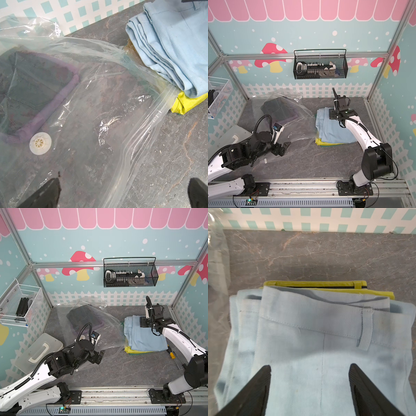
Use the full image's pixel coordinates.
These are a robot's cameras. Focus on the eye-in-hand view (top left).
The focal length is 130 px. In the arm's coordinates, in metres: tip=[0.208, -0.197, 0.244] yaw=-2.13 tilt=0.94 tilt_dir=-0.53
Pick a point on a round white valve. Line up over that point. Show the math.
Round white valve: at (40, 143)
Going straight down, the gripper lands at: (124, 186)
Offset right in the picture ~ -0.223 m
Offset up in the picture ~ 0.095 m
Picture right, in the arm's axes = (cos(yaw), sin(yaw)) = (cos(-2.13), sin(-2.13)) = (-0.531, -0.848)
Picture up, in the arm's axes = (-sin(yaw), cos(yaw)) = (0.848, -0.531)
Move = offset right * picture right + offset up * picture up = -0.223 * (-0.531, -0.848) + 0.095 * (0.848, -0.531) = (0.199, 0.139) m
Target = tip + move = (0.208, -0.197) + (0.199, 0.139) = (0.407, -0.058) m
Distance to move = sqrt(0.199**2 + 0.139**2) = 0.243 m
Lined up before the move (within 0.02 m)? 0.243 >= 0.02, so no
